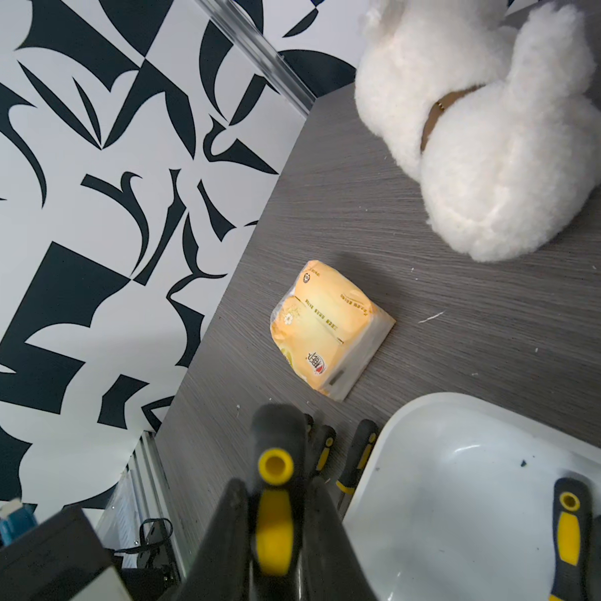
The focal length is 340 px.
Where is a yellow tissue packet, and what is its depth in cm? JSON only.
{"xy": [327, 324], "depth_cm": 34.1}
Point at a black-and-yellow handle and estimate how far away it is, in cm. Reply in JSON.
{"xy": [367, 430], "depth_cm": 29.0}
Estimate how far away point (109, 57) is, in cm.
55.0
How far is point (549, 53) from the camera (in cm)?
17.9
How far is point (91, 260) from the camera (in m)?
0.594
